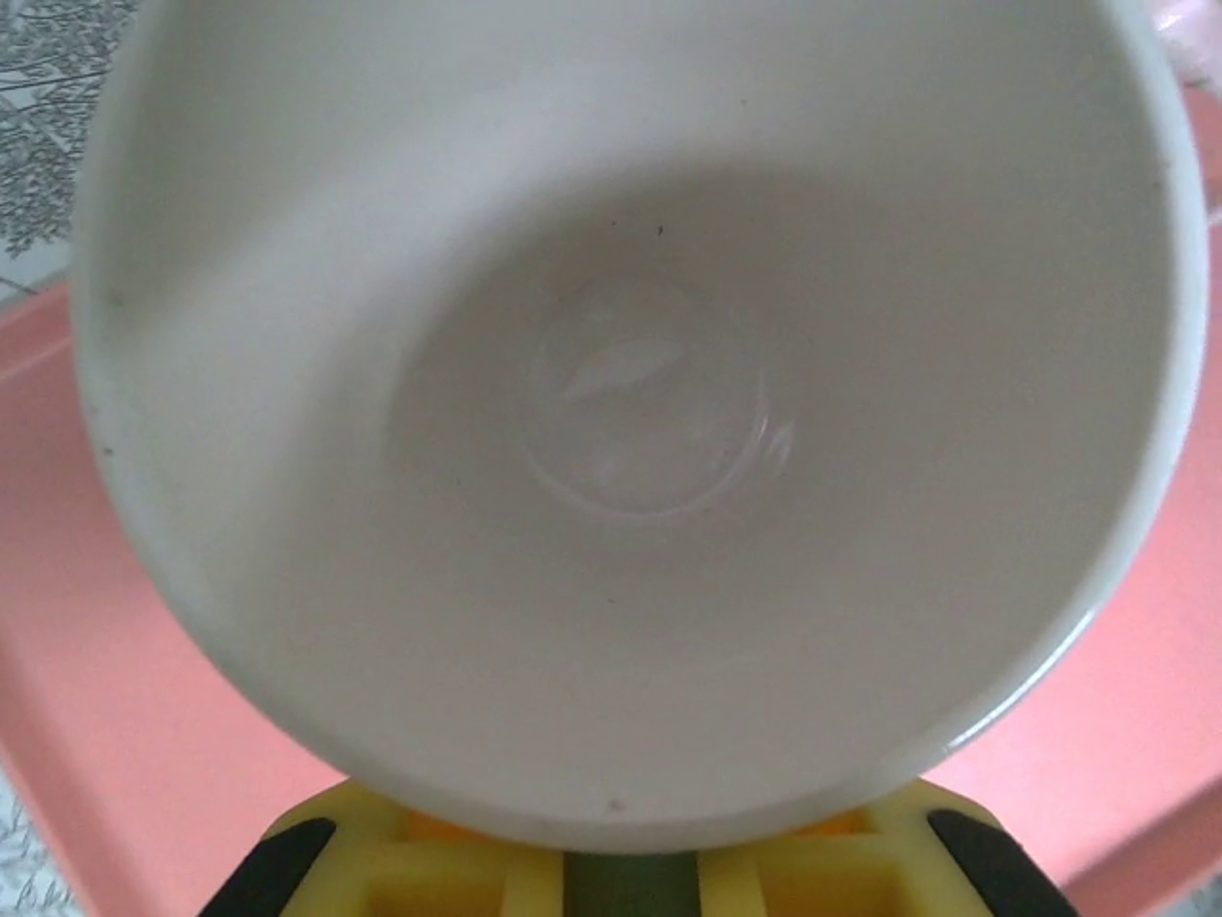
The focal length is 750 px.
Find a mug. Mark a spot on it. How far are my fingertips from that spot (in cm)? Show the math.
Where the fingertips would meet: pixel (631, 731), depth ≈ 9.4 cm
Mug: pixel (634, 411), depth ≈ 14.3 cm
Ahead = object depth - fingertip depth = 14.3 - 9.4 = 4.9 cm
Right of the fingertips ≈ 0.2 cm
Down from the fingertips ≈ -4.4 cm
Total distance = √(ahead² + right² + down²) = √(4.9² + 0.2² + (-4.4)²) = 6.6 cm
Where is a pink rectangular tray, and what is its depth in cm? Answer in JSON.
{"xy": [149, 774], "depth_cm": 18.1}
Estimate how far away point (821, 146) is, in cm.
9.4
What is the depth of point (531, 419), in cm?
14.2
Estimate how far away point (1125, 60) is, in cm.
6.0
